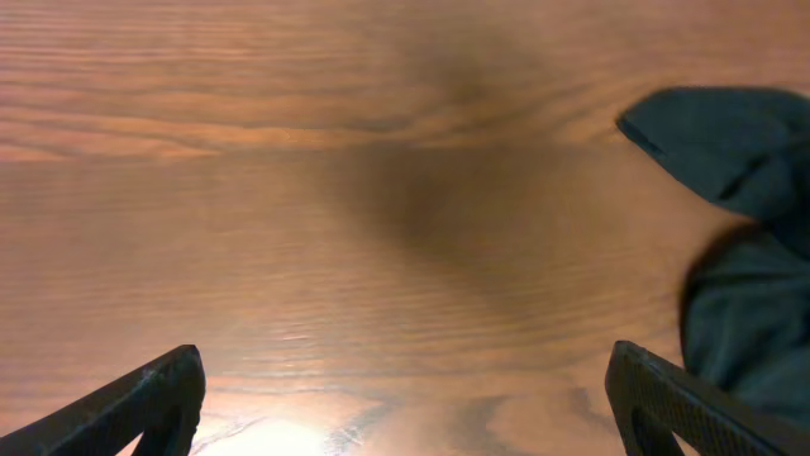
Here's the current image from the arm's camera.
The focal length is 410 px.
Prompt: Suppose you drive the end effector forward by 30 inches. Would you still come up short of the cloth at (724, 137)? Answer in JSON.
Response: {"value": false}

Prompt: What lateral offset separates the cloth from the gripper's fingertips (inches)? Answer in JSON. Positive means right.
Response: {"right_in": 10.4}

